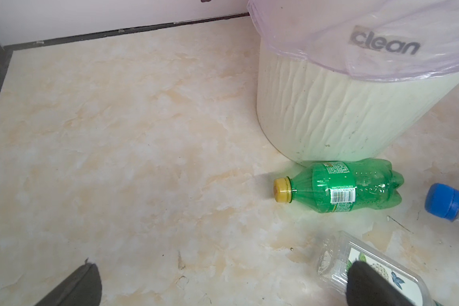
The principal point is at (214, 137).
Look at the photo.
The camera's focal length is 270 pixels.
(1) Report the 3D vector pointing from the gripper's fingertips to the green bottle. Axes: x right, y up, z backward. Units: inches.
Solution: 5.6, -0.6, -9.1
